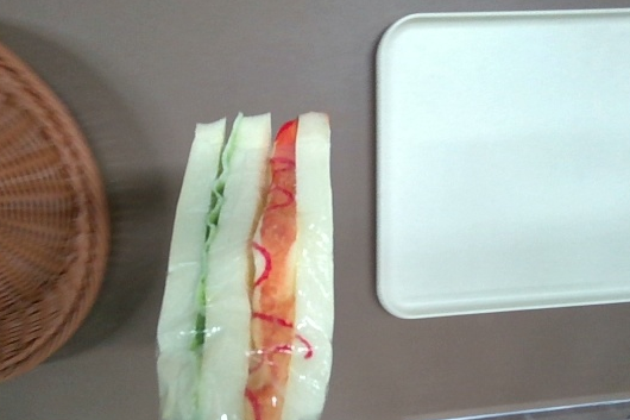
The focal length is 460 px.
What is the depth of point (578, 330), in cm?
46.8
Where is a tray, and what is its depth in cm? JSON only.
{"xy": [533, 165], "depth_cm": 41.7}
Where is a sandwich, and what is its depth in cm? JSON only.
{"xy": [250, 319], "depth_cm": 12.7}
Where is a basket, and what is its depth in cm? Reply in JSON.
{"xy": [10, 213], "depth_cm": 37.8}
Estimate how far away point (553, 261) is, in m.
0.443
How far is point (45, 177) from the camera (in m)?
0.373
